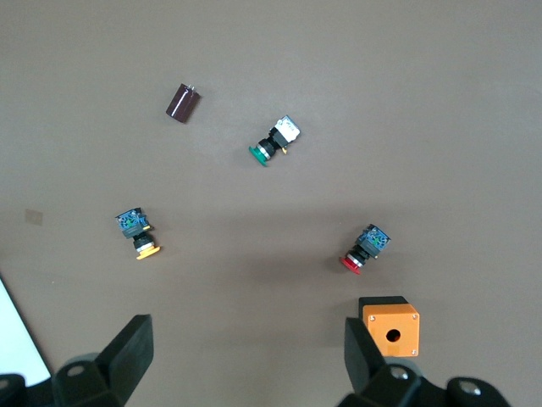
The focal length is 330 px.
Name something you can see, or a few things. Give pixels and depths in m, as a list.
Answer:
- yellow button (137, 231): 0.514 m

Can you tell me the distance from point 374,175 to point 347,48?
19.9 cm

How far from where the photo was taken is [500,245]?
533mm

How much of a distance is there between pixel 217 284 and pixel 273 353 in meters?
0.157

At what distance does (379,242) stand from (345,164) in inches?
5.27

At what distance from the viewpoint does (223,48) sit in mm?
500

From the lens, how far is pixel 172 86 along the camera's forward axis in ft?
1.672

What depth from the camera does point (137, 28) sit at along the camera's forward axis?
499 mm

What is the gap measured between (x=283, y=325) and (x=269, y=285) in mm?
75

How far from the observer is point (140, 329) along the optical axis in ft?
0.445

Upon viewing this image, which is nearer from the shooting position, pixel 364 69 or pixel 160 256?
pixel 364 69

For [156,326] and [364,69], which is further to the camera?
[156,326]

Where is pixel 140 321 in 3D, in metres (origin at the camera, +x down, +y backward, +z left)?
(0.051, -0.141, 0.058)

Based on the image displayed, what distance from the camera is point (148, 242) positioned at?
1.710 feet

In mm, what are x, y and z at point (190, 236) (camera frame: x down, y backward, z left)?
(53, -543, 137)

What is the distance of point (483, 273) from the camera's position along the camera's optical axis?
0.540m

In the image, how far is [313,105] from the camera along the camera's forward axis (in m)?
0.509
